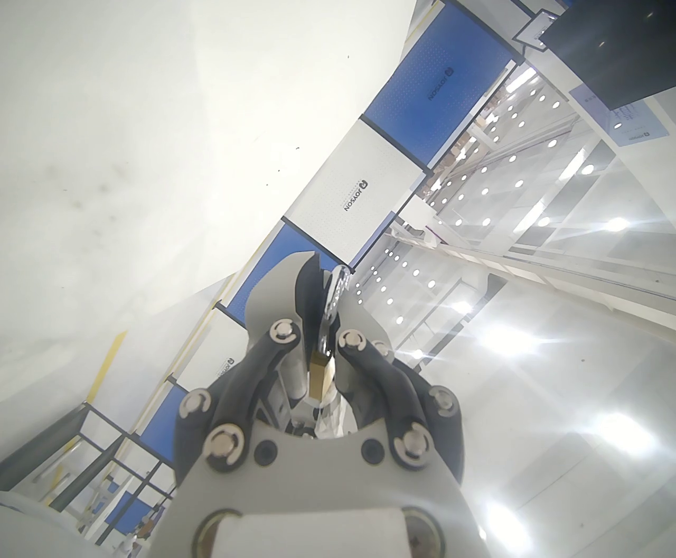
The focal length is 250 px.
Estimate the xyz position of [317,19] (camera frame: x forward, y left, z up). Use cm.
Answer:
(20.2, 0.9, 22.2)

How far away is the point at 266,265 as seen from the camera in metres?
3.627

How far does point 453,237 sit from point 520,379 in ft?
11.583

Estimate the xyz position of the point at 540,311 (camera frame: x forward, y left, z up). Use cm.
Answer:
(406.5, -353.3, -53.3)

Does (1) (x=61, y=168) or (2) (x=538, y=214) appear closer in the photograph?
(1) (x=61, y=168)

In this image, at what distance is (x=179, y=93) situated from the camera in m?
0.146

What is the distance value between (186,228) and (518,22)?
3.638 meters

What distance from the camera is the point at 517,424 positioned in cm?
374.7

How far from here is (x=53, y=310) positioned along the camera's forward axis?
17.4 centimetres

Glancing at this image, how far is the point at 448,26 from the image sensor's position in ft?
8.224

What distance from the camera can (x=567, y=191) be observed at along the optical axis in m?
4.172

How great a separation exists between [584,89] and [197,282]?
371.2 cm

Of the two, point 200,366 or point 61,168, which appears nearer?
point 61,168

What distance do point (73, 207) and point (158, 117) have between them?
72 millimetres

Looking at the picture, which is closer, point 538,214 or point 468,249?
point 538,214

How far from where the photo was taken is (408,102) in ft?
9.228

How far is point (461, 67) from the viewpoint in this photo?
2602 mm
